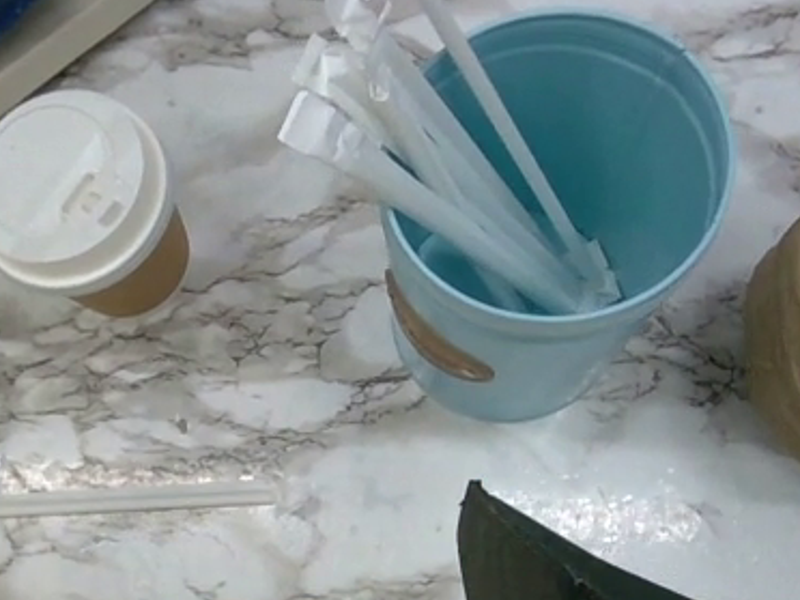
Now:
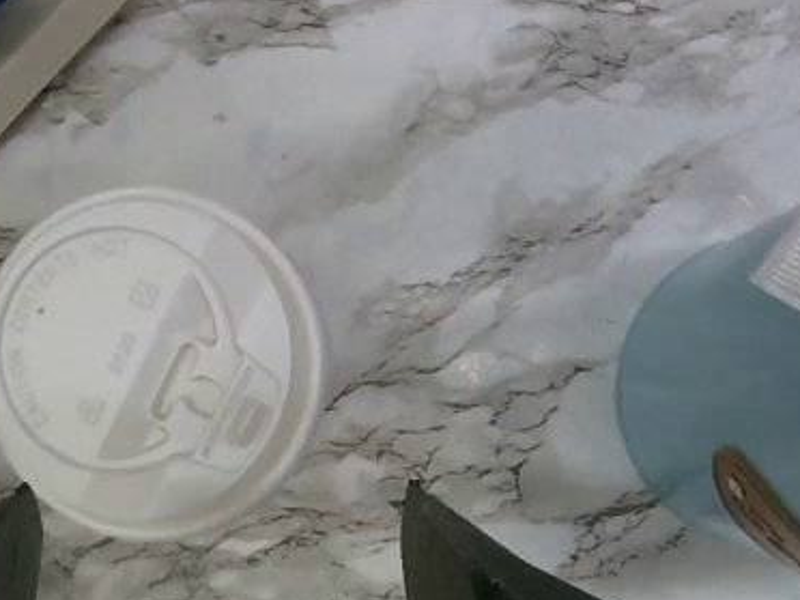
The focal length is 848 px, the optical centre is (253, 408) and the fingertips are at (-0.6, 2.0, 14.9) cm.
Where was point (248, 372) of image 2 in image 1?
[117, 187]
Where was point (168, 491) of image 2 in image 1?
[58, 247]
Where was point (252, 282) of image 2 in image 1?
[130, 142]
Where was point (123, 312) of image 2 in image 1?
[57, 152]
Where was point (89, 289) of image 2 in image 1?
[40, 137]
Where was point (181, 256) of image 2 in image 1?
[95, 125]
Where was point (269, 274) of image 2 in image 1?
[141, 141]
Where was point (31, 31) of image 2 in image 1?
[56, 28]
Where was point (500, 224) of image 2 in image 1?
[335, 187]
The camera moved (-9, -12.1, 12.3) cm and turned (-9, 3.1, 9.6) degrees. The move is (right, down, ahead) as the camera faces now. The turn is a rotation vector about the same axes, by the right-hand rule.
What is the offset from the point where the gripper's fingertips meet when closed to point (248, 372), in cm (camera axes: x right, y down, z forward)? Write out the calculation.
Match in image 1: (117, 187)
Lens distortion: small
With the camera's turn undone = (117, 187) rotated by (9, -3.1, -9.6) degrees = (12, 67)
Shift in y = 67 - 372 = -305 px
Pixels from centre = 67 - 408 = -341 px
Depth = (focal length * move down - pixels from centre * move ahead) / shift = (848 * (-12.1) - (-341) * 12.3) / (-305) = (-10260.8 - (-4194.3)) / (-305) = -6066.5 / (-305) = 19.9 cm
Right of the camera = (x - centre x) * depth / focal length = (248 - 253) * 19.9 / 848 = -0.1 cm
Down from the camera = (y - centre y) * depth / focal length = (372 - 408) * 19.9 / 848 = -0.8 cm
From the fingertips = (right, down, depth) - fingertips = (-0.1, -0.8, 19.9) - (-0.6, 2.0, 14.9) = (0.5, -2.8, 5.0) cm
Between the fingers? no
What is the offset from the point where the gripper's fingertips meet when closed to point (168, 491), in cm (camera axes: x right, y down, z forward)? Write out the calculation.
Match in image 1: (58, 247)
Lens distortion: small
With the camera's turn undone = (58, 247) rotated by (9, -3.1, -9.6) degrees = (-37, 142)
Shift in y = 142 - 491 = -349 px
Pixels from centre = 142 - 408 = -266 px
Depth = (focal length * move down - pixels from centre * move ahead) / shift = (848 * (-12.1) - (-266) * 12.3) / (-349) = (-10260.8 - (-3271.8)) / (-349) = -6989 / (-349) = 20.0 cm
Right of the camera = (x - centre x) * depth / focal length = (168 - 253) * 20.0 / 848 = -2.0 cm
Down from the camera = (y - centre y) * depth / focal length = (491 - 408) * 20.0 / 848 = 2.0 cm
From the fingertips = (right, down, depth) - fingertips = (-2.0, 2.0, 20.0) - (-0.6, 2.0, 14.9) = (-1.4, 0.0, 5.1) cm
Between the fingers? no
